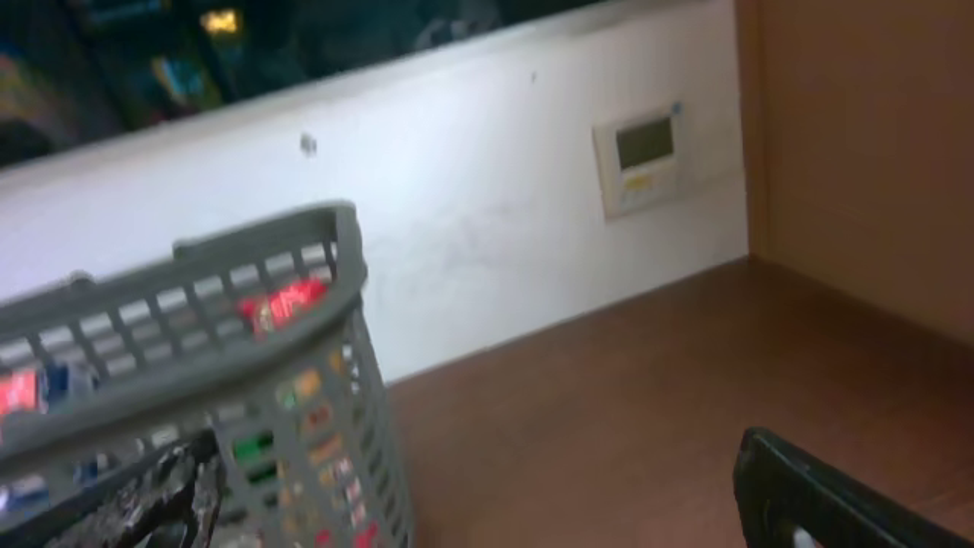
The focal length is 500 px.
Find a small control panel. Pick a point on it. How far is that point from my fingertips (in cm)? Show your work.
Where the fingertips would meet: pixel (481, 454), depth ≈ 9.5 cm
Small control panel: pixel (644, 149), depth ≈ 65.6 cm
Forward = object depth - fingertip depth = 65.6 - 9.5 = 56.1 cm
Right of the fingertips ≈ 21.6 cm
Down from the fingertips ≈ -19.8 cm
Straight-line distance = √(forward² + right² + down²) = √(56.1² + 21.6² + (-19.8)²) = 63.3 cm
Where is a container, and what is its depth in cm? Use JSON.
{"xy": [181, 305], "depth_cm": 48.8}
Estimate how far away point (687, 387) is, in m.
0.541
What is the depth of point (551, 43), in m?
0.587
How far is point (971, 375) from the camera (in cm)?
46.4
